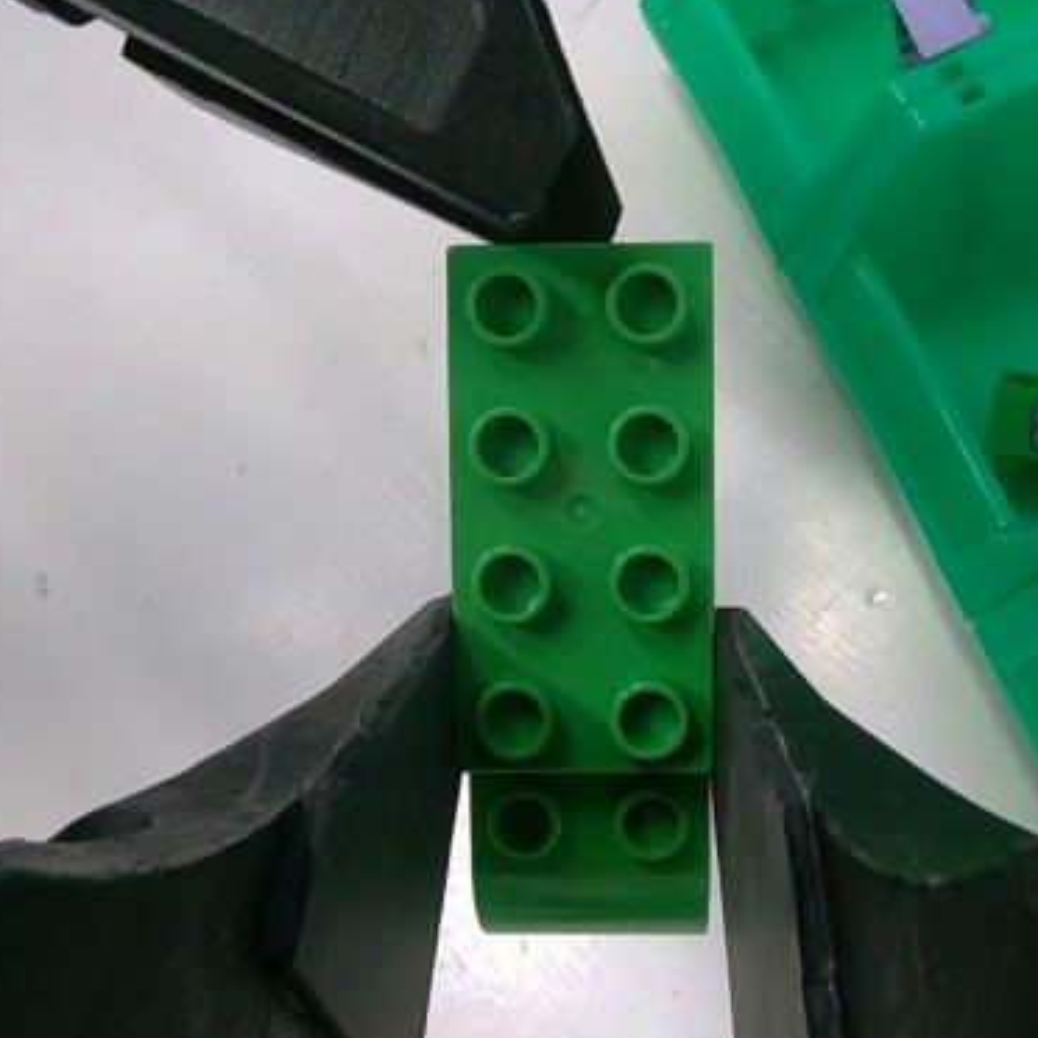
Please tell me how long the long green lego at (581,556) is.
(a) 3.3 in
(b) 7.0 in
a
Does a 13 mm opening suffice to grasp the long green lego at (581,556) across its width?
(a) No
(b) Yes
a
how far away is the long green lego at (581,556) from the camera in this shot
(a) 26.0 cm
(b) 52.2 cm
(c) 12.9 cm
c
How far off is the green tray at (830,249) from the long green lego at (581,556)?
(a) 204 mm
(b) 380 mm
a
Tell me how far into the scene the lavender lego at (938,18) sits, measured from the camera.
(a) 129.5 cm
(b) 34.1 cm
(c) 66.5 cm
b
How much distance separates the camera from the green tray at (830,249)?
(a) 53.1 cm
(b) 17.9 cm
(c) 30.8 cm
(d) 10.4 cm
c
